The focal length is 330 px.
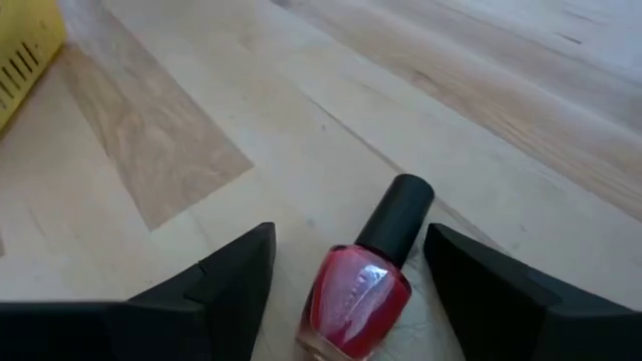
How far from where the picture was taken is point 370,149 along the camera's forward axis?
13.1 centimetres

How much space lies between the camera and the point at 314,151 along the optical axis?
0.133 m

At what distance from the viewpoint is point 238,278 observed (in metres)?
0.072

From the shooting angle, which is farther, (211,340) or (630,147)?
(630,147)

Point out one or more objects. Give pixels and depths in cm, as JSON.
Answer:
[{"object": "plain black cylindrical cap", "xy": [397, 218], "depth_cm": 10.0}, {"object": "red nail polish bottle", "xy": [358, 291], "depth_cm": 8.2}]

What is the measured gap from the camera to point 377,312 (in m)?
0.080

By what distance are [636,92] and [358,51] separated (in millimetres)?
125

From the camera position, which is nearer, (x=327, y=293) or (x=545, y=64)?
(x=327, y=293)

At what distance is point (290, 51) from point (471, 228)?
12.6 centimetres

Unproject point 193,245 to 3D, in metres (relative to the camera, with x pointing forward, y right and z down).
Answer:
(0.113, -0.044, 0.022)

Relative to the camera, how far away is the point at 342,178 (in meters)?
0.124

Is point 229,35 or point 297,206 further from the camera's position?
point 229,35

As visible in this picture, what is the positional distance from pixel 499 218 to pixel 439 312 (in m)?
0.039

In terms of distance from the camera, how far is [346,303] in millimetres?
80

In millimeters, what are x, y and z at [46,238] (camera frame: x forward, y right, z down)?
(117, -100, 21)

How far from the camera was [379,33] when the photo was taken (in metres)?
0.176

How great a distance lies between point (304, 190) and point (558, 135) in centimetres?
10.4

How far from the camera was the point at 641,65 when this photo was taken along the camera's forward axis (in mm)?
152
